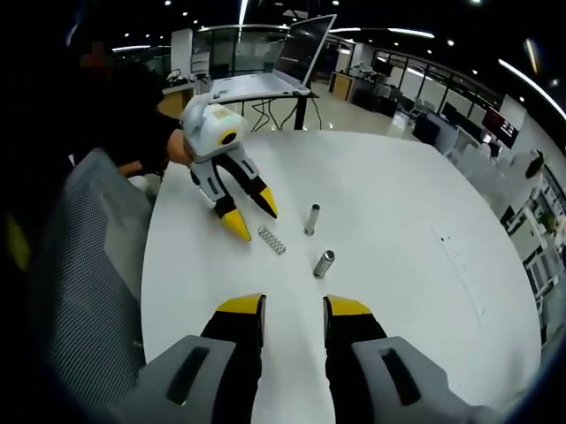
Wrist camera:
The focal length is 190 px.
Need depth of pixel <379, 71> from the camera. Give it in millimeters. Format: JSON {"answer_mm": 3198}
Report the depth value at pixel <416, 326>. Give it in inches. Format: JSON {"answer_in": 8.0}
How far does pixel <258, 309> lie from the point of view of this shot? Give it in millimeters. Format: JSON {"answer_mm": 90}
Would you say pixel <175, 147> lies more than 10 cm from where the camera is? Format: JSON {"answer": true}
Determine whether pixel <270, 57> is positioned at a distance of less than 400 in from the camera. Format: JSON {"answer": true}
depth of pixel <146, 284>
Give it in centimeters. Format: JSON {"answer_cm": 20.2}
